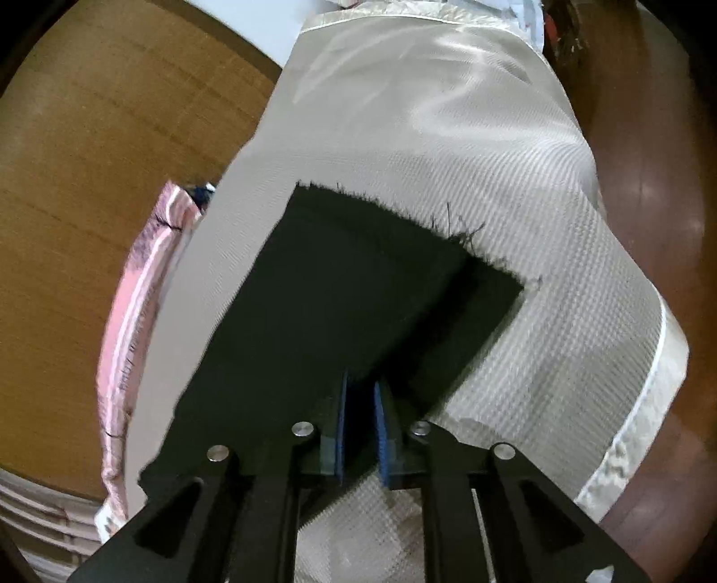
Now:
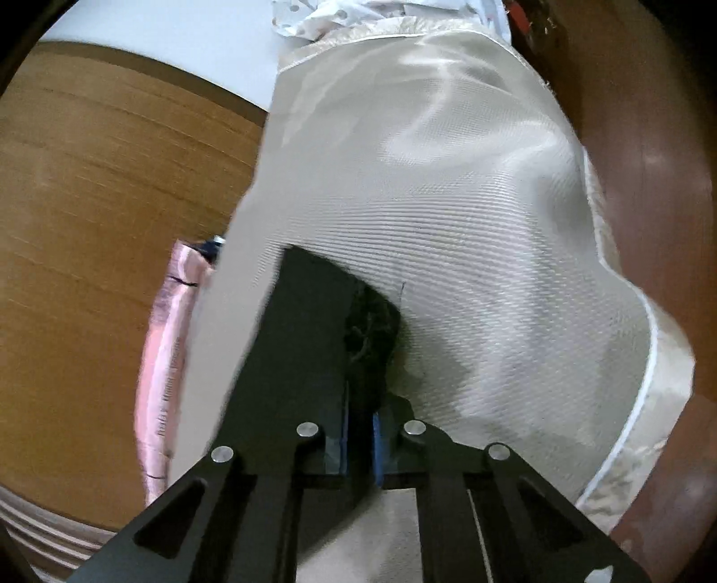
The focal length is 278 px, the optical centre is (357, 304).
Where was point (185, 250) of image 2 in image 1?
[175, 191]
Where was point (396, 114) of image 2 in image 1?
[427, 87]
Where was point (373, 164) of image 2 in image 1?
[400, 126]
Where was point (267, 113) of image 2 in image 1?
[281, 70]
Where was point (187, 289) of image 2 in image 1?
[170, 233]
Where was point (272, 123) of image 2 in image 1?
[286, 80]
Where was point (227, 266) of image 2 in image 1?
[220, 212]
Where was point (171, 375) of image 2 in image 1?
[141, 323]
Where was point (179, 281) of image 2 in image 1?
[164, 224]
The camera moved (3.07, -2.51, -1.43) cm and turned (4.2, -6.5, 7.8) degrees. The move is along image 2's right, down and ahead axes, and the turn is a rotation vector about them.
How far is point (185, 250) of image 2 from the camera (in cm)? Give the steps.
In image 1: (175, 191)
Lens distortion: too large to triangulate
Estimated depth ~ 47.5 cm
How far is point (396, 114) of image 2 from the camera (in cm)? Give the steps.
In image 1: (427, 87)
Lens distortion: too large to triangulate
Estimated depth ~ 27.3 cm
